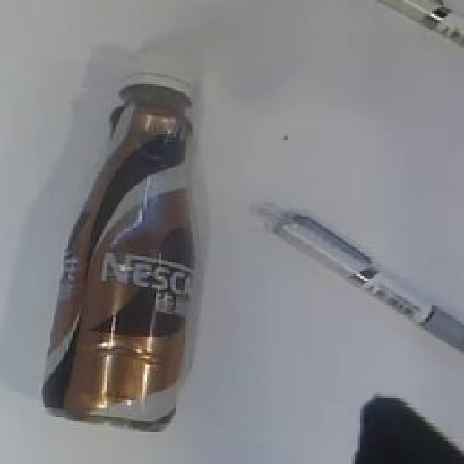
the brown Nescafe coffee bottle @ (117, 357) measured length: 16.9 centimeters
the brown Nescafe coffee bottle @ (117, 357) aperture needed: 5.2 centimeters
depth reading for the brown Nescafe coffee bottle @ (117, 357): 35.2 centimeters
